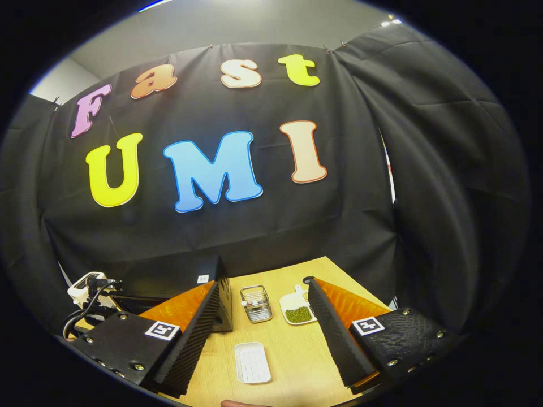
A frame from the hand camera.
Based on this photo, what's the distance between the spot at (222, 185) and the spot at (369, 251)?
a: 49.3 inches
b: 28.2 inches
b
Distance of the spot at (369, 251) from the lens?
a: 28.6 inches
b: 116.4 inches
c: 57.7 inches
a
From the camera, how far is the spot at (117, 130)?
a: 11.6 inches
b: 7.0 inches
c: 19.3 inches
c
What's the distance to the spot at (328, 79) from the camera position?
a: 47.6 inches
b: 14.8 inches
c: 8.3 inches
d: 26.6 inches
d
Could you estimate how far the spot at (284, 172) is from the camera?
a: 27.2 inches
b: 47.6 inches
a
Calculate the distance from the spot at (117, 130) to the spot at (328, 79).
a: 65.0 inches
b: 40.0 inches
b
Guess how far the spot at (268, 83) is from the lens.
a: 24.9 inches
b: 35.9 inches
a
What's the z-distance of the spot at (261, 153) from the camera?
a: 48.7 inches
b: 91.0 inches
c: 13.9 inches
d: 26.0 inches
d
